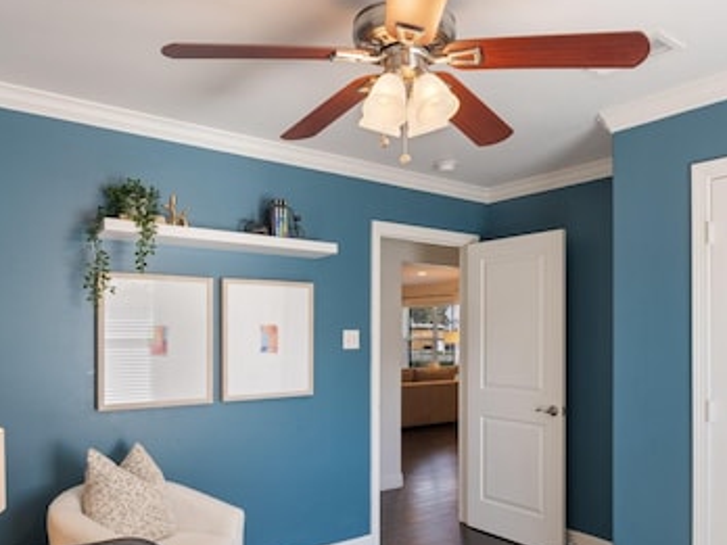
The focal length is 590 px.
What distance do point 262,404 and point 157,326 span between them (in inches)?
29.5

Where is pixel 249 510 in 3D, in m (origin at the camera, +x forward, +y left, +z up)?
(3.28, 0.65, -1.38)

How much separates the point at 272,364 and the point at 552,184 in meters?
2.27

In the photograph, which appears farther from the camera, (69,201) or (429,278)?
(429,278)

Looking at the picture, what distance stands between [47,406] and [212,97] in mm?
1656

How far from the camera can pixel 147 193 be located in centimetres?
299

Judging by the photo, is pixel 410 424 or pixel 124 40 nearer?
pixel 124 40

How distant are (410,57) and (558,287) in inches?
97.9

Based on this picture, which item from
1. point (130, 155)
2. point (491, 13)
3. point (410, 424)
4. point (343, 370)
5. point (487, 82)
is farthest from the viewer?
point (410, 424)

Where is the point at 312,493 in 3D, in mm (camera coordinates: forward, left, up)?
(3527, 313, -1380)

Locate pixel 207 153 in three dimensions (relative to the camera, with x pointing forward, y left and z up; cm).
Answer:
(338, 85, 64)

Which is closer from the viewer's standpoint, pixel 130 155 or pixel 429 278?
pixel 130 155

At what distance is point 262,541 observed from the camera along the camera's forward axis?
3.30 m

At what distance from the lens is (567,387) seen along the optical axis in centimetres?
385

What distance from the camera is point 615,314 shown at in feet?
9.50

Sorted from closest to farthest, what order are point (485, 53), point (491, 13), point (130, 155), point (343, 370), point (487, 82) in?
point (485, 53)
point (491, 13)
point (487, 82)
point (130, 155)
point (343, 370)

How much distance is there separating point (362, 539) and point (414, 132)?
2895 millimetres

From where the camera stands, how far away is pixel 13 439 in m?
2.72

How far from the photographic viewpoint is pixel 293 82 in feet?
8.80

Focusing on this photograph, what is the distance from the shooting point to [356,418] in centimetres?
377

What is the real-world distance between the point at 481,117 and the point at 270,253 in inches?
74.0

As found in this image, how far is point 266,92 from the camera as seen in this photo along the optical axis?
9.21ft

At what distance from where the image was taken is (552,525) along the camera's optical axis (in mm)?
3641
